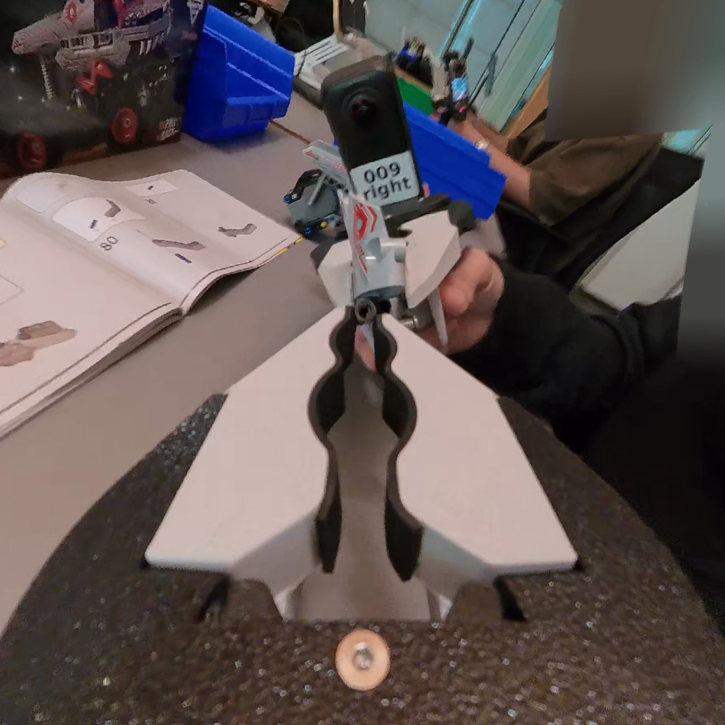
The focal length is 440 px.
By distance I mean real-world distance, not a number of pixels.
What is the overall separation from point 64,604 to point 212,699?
2.7cm

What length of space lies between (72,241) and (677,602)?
12.24 inches

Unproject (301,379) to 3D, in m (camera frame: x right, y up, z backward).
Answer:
(-0.014, -0.004, -0.102)

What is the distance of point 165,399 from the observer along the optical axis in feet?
0.706

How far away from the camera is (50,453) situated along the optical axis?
17.3 centimetres

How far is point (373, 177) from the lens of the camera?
11.13 inches

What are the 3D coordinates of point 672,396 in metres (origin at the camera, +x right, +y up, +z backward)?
(0.224, -0.024, -0.313)

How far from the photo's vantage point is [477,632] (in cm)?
5.3

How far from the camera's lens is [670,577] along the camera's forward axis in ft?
0.203

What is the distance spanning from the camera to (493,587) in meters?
0.062

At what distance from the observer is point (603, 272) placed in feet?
12.027

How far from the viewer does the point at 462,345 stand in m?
0.301

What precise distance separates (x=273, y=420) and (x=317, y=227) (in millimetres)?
362

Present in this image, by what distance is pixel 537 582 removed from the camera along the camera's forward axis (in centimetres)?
6.2

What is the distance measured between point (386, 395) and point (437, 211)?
0.170 metres

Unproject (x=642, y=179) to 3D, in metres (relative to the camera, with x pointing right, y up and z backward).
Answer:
(0.750, 0.491, -1.161)
